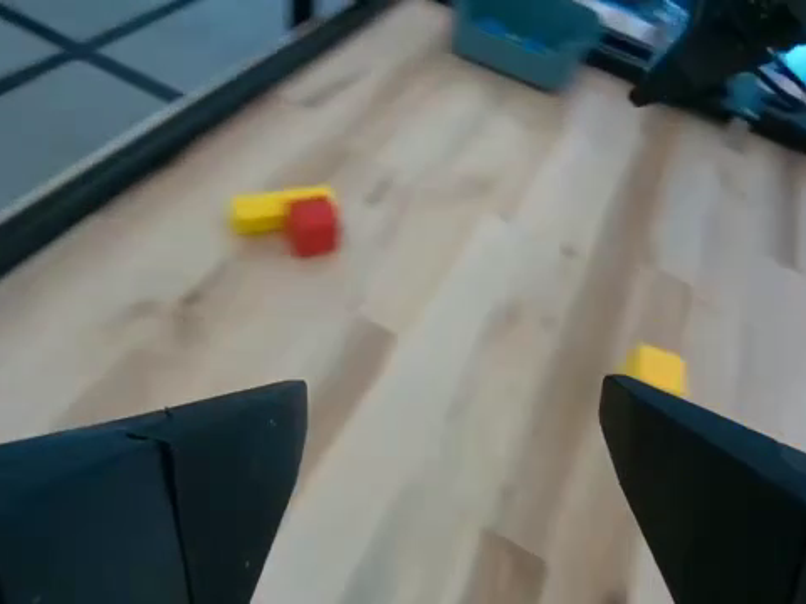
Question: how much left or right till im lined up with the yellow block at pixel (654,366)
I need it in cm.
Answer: right: 14.6cm

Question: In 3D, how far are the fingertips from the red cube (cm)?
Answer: 27.4cm

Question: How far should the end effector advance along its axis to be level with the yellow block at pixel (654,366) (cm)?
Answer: 21.1cm

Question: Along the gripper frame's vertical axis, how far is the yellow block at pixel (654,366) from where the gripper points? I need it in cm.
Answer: down: 9.5cm

